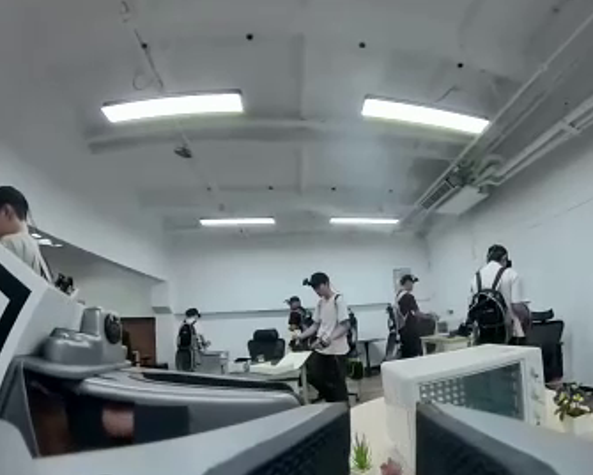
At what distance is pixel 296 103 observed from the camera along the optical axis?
10.251 feet

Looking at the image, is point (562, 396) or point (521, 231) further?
point (521, 231)

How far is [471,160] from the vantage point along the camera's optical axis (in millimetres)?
3208

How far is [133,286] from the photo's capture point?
4.845 metres

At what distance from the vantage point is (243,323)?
5.120m

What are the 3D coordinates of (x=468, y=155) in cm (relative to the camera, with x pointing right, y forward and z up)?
(227.9, 314.7, 122.1)

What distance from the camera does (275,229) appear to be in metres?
5.546

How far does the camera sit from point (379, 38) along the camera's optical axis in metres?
2.233

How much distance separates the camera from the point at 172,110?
2.220 metres

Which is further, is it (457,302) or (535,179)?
(457,302)

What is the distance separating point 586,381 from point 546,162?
8.927ft

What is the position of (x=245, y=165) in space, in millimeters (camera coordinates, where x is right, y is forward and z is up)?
(-786, 4157, 1071)

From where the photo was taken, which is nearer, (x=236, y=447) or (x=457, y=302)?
(x=236, y=447)

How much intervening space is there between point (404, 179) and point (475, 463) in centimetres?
477.9

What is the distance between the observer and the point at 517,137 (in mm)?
2554

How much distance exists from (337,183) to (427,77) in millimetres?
2336

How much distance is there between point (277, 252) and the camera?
5.524 metres

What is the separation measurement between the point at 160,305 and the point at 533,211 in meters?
6.445

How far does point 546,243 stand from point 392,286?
316.6 cm

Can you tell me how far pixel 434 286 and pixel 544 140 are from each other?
3864 mm

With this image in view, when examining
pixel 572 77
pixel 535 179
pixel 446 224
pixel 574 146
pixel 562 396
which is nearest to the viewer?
pixel 562 396

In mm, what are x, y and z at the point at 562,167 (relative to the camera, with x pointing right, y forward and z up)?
(2985, 2124, 959)

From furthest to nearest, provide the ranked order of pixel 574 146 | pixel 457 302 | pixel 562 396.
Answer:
pixel 457 302
pixel 574 146
pixel 562 396
